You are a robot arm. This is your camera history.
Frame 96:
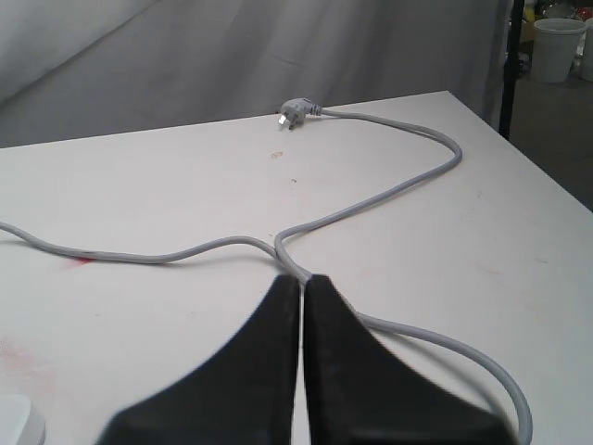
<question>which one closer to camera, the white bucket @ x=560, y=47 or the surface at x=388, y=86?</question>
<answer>surface at x=388, y=86</answer>
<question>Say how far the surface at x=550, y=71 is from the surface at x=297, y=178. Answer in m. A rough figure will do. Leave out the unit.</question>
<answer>2.7</answer>
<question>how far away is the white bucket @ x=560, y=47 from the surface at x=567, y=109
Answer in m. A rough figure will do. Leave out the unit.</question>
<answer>0.4</answer>
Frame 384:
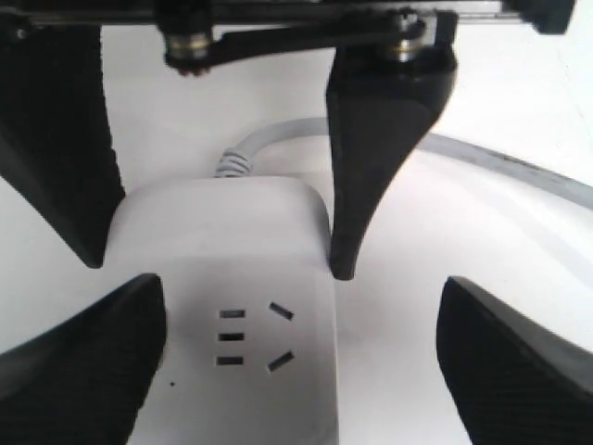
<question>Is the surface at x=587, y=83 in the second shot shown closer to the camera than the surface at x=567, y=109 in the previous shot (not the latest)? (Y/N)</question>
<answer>Y.</answer>
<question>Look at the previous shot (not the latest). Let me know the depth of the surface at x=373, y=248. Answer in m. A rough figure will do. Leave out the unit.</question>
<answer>0.4</answer>
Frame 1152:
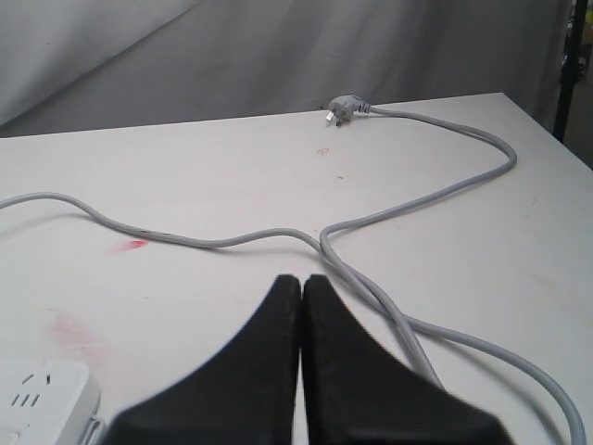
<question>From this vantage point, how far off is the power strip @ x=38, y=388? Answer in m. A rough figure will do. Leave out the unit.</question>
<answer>0.3</answer>
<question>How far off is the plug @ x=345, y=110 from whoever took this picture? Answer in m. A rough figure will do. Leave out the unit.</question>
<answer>0.6</answer>
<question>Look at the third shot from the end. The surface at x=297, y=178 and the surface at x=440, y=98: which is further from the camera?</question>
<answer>surface at x=440, y=98</answer>
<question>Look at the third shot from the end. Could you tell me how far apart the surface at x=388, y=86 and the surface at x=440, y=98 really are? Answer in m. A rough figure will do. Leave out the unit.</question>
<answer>0.3</answer>
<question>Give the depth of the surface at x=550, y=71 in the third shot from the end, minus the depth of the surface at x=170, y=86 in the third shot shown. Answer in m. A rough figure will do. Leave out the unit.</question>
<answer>1.7</answer>
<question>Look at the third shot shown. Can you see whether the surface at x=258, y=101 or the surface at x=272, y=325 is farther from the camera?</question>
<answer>surface at x=258, y=101</answer>
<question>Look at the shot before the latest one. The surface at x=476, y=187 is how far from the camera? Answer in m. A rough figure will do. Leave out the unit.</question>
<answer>0.2</answer>
